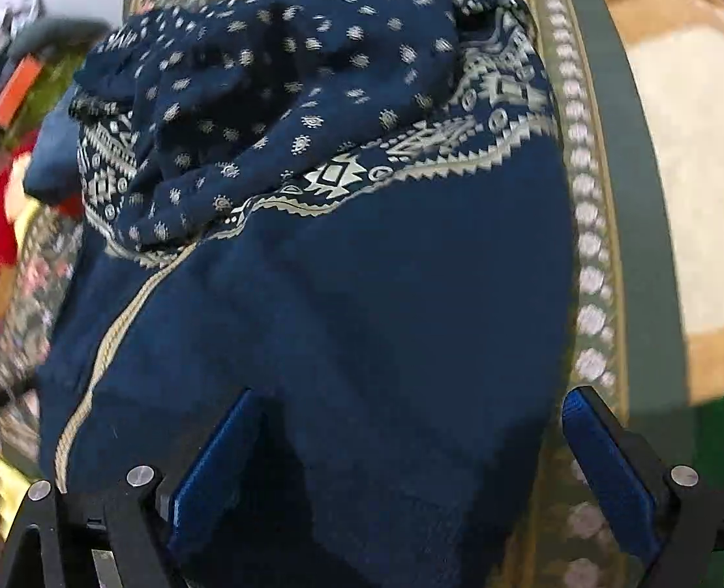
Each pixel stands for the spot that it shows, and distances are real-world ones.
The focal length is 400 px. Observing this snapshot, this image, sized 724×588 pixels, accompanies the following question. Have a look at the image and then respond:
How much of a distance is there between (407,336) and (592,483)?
0.072m

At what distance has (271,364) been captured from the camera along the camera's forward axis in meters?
0.128

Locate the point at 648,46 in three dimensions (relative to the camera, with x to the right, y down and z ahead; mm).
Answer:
(167, -150, 161)

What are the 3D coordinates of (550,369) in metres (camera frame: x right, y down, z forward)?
(0.060, 0.025, 0.118)

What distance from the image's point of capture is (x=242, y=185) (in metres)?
0.212

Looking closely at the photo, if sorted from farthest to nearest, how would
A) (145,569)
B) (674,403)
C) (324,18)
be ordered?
(324,18)
(674,403)
(145,569)

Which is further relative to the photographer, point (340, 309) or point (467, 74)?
point (467, 74)

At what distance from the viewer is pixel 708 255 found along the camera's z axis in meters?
0.122

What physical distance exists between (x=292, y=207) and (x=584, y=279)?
12.8 centimetres

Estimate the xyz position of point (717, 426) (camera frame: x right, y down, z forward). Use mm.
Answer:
(118, 47, 91)

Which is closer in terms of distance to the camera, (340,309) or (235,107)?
(340,309)

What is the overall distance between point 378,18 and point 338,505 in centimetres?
24.9

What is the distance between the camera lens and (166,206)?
23.7 centimetres

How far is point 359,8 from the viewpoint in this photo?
210 millimetres

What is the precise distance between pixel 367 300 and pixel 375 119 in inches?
4.40

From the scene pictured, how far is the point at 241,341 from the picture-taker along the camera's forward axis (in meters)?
0.135

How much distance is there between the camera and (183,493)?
0.234 feet

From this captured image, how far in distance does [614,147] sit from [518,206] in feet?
0.231

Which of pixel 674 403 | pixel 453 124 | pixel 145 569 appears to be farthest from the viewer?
pixel 453 124

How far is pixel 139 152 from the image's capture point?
0.277m

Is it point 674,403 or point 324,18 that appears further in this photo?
point 324,18

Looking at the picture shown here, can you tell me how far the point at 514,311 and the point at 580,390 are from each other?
0.125ft

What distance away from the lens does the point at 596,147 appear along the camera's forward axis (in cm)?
16.1
